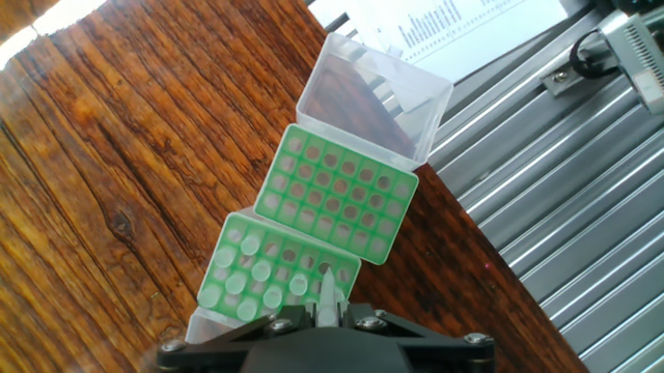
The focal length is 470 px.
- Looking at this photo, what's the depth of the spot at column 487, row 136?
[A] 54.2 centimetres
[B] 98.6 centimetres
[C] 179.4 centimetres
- [A]
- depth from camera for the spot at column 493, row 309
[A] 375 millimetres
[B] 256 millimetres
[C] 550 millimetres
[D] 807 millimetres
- [C]
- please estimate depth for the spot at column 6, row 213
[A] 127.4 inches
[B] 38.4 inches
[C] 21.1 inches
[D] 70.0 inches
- [C]
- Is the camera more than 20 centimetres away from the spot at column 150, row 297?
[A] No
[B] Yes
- [B]
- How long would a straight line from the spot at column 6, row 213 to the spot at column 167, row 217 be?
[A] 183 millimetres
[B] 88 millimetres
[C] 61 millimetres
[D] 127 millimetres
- [A]
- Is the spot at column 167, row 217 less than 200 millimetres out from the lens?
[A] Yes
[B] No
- [B]
